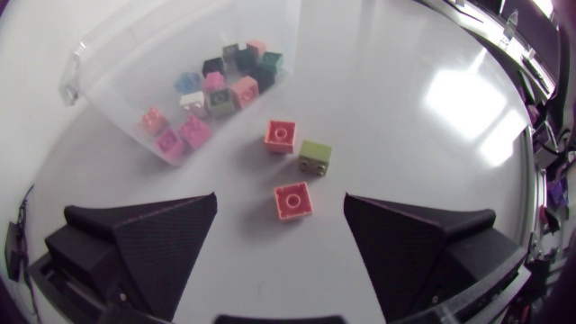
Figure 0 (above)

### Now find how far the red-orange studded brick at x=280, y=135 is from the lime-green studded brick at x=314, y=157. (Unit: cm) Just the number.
5.5

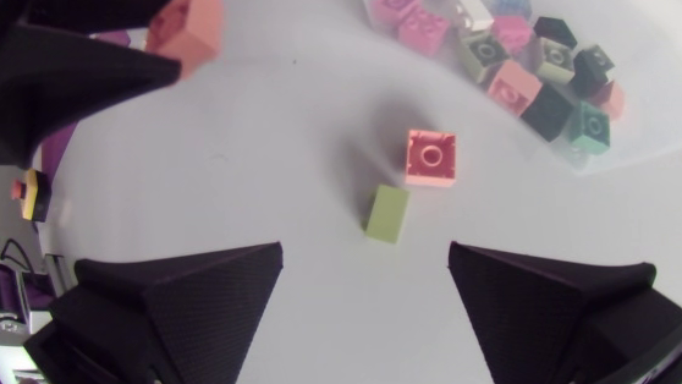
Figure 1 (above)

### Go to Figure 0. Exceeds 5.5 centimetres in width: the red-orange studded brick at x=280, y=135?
no

